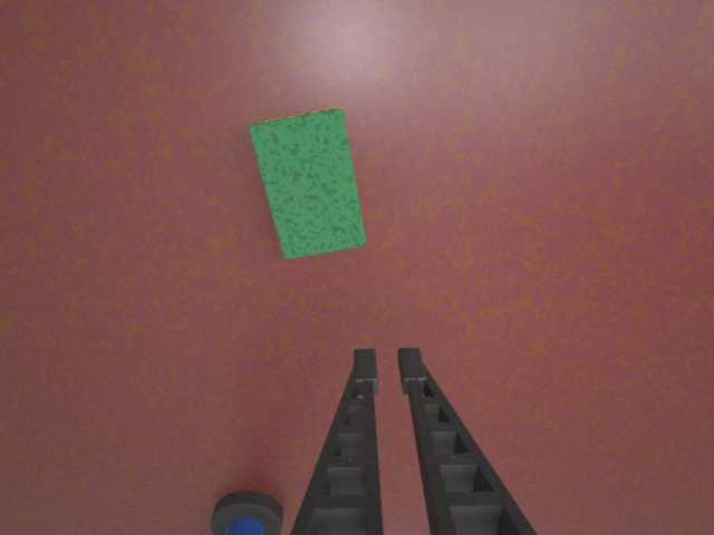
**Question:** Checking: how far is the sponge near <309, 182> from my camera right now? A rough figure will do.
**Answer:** 0.29 m.

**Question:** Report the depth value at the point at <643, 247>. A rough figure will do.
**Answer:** 0.36 m.

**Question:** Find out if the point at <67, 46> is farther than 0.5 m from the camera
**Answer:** No.

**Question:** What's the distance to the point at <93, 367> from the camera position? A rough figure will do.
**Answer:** 0.39 m.

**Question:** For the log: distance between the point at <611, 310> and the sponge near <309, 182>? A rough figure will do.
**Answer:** 0.33 m.

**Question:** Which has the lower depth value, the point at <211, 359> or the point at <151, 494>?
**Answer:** The point at <211, 359>.

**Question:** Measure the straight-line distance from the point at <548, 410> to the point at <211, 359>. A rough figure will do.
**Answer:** 0.39 m.

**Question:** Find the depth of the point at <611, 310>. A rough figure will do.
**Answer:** 0.39 m.

